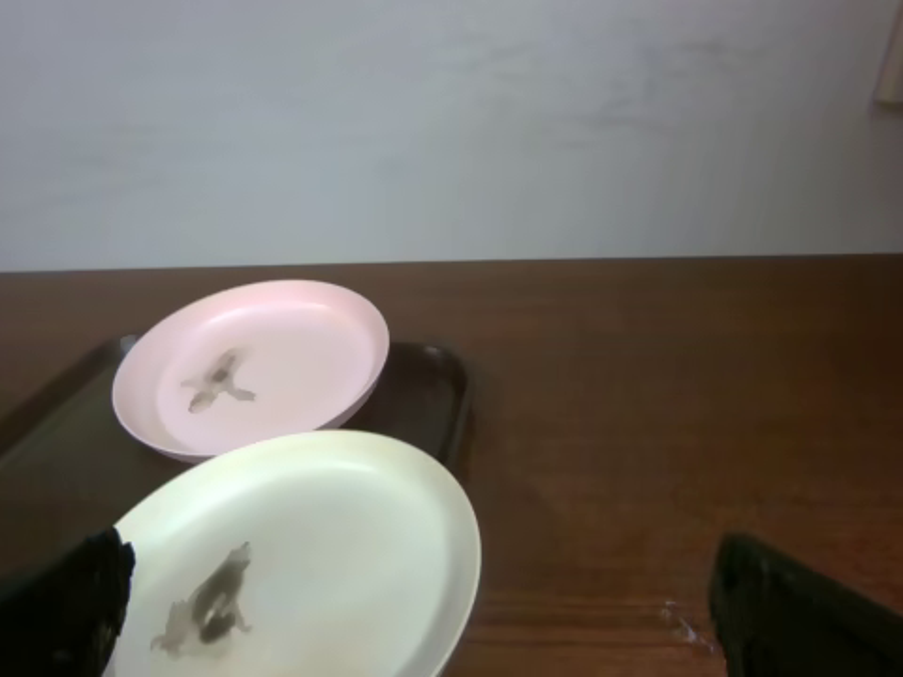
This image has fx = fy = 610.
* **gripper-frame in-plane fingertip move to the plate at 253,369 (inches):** left 4.8 / down 5.4
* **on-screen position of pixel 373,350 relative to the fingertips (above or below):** above
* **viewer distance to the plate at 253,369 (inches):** 17.6
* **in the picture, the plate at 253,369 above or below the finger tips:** above
